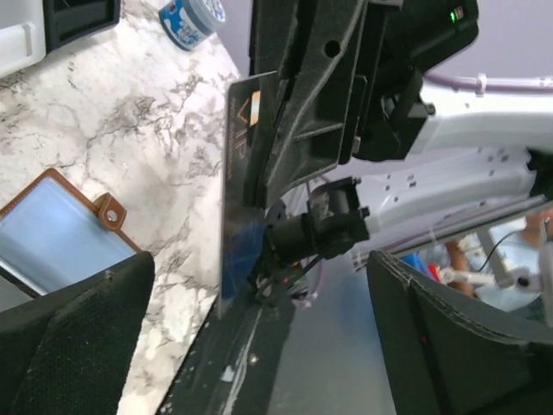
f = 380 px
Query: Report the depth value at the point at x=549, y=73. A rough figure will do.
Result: about 63 centimeters
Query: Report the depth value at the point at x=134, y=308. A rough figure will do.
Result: about 13 centimeters
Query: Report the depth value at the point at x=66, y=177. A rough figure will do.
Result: about 30 centimeters
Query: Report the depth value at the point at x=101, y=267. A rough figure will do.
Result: about 28 centimeters
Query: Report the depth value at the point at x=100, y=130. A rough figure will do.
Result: about 35 centimeters
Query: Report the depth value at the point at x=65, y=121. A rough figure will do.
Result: about 32 centimeters
